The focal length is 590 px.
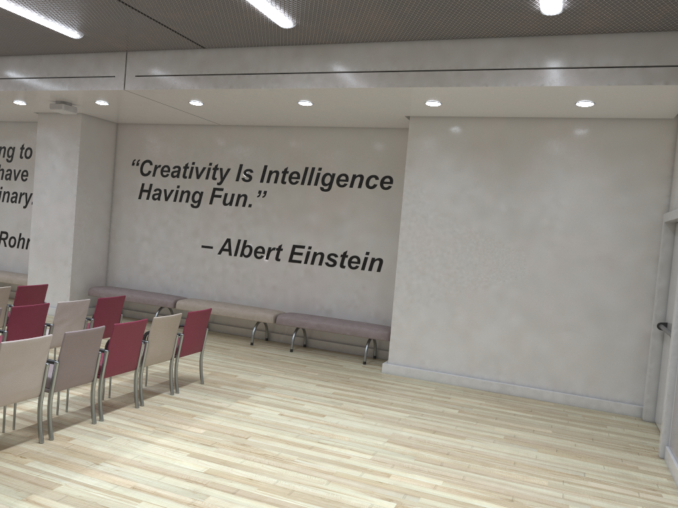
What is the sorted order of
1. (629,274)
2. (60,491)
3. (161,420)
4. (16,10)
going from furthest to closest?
(629,274), (16,10), (161,420), (60,491)

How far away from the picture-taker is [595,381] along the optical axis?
7.12 metres

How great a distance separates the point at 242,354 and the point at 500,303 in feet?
12.1

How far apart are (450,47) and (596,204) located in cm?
266

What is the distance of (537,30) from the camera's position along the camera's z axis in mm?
5733

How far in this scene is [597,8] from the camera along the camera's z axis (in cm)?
509

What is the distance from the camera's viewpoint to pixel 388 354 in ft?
26.4

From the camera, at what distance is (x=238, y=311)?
9235 mm

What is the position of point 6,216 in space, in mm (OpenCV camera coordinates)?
(-6669, -762, 11793)

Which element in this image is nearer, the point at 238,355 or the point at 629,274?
the point at 629,274

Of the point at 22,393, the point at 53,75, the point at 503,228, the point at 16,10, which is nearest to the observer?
the point at 22,393

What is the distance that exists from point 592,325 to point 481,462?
291 cm

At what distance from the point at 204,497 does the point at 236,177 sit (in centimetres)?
663

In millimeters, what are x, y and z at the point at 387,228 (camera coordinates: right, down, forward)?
(741, -396, 8938)

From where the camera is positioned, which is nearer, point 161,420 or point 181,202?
point 161,420

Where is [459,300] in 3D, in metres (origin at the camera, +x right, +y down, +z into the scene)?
(1.58, 0.61, 7.71)

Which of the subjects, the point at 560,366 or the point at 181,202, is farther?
the point at 181,202

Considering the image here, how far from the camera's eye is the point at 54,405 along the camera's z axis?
5589 mm

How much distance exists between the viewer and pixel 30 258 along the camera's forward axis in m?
10.4

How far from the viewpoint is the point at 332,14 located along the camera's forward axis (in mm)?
5774

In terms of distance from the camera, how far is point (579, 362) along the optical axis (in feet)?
23.6

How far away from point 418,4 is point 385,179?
12.4ft

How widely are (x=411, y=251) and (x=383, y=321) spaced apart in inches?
60.0
